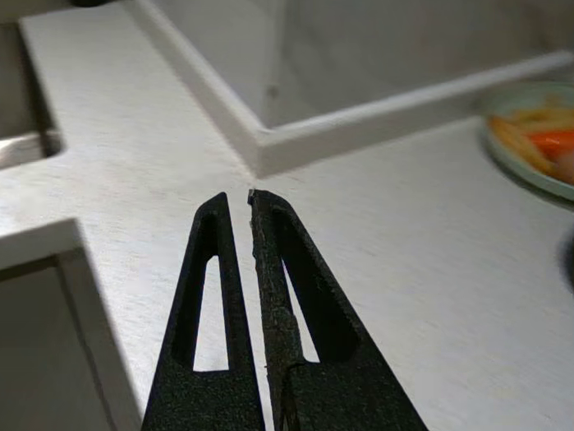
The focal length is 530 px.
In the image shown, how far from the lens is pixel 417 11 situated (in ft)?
1.641

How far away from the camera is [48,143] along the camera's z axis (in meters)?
0.840

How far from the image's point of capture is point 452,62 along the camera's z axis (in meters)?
0.570

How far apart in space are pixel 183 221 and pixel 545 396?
0.298 meters

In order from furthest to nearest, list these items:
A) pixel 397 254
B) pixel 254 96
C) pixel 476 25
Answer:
1. pixel 476 25
2. pixel 254 96
3. pixel 397 254

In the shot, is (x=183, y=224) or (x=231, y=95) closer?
(x=183, y=224)

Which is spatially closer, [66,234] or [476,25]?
[66,234]

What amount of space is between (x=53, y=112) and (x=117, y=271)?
264 mm

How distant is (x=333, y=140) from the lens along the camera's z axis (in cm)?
53.4

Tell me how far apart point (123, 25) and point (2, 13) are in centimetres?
19.9

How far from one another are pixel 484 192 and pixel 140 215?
31.9cm

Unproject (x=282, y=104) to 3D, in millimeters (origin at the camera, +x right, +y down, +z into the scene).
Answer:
(-6, -101, 491)

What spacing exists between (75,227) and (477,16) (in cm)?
43.4

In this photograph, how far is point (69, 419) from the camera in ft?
2.200

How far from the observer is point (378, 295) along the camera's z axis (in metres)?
0.420

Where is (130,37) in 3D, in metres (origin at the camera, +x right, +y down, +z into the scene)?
(-0.219, -0.248, 0.714)

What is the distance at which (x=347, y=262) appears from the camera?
0.443 m

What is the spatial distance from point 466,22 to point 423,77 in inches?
2.43

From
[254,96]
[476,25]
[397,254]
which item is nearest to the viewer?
[397,254]

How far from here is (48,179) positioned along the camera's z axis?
49.0 centimetres

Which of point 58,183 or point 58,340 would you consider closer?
point 58,183

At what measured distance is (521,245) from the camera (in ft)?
1.556

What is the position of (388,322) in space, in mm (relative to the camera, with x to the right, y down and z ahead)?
(72, 79, 402)
